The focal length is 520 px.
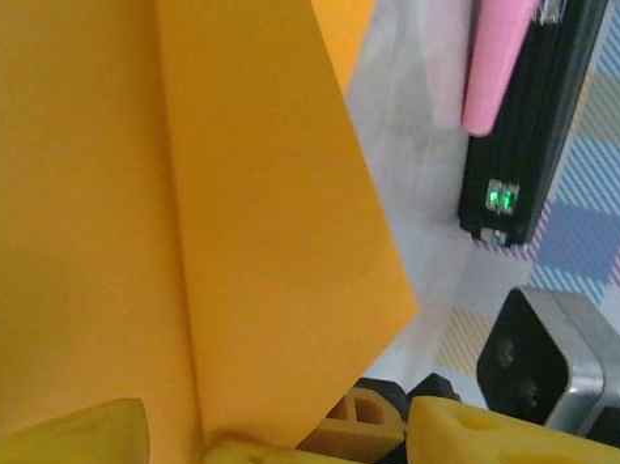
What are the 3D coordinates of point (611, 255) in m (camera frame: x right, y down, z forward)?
(0.370, 0.029, 0.656)

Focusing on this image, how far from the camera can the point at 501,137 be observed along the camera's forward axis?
0.41 m

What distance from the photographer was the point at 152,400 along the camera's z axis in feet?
0.44

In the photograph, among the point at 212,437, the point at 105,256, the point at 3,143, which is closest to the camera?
the point at 3,143

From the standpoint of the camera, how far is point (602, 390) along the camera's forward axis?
135 millimetres

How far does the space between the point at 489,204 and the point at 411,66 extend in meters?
0.24

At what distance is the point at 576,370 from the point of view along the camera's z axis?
0.14m

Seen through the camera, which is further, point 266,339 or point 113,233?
point 266,339

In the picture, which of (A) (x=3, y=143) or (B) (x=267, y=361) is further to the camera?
(B) (x=267, y=361)

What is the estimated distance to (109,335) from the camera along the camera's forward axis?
114mm

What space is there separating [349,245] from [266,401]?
0.182ft

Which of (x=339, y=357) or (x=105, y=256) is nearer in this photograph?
(x=105, y=256)

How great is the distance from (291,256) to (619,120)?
68.9cm

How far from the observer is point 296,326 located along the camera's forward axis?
4.90 inches

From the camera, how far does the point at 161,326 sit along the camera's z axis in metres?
0.13

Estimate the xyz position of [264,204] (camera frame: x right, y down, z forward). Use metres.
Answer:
(-0.010, -0.006, 0.111)

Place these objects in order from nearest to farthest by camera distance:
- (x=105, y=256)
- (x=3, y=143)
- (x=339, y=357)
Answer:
1. (x=3, y=143)
2. (x=105, y=256)
3. (x=339, y=357)

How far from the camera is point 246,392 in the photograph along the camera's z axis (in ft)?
0.46

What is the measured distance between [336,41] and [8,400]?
0.451 feet

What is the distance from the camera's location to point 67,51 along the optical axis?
0.09 metres

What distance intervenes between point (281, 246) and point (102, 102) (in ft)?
0.16

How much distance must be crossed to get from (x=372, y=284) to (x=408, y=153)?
0.613ft

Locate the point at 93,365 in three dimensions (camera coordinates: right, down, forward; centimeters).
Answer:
(-4.9, 3.0, 11.2)
